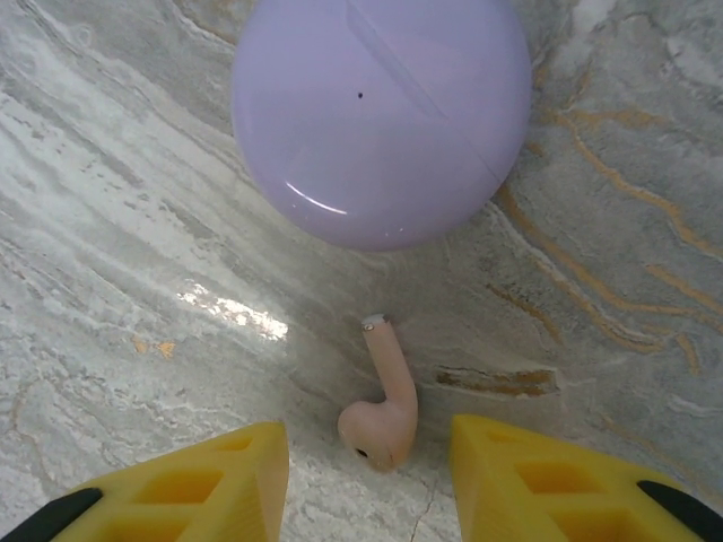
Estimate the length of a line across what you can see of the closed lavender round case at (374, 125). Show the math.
Actual span ≈ 4.7 cm
Edges: (233, 125), (526, 125)
Span in the image = 526 − 233 = 293 px
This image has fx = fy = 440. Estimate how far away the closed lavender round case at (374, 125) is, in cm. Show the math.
Depth = focal length × actual span ÷ span in the image = 440 × 4.7 ÷ 293 = 7.1 cm
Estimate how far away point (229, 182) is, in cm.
9.4
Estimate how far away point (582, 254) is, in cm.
8.2
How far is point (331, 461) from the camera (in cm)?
10.4
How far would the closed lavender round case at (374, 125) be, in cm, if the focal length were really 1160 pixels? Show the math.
Depth = focal length × actual span ÷ span in the image = 1160 × 4.7 ÷ 293 = 18.6 cm
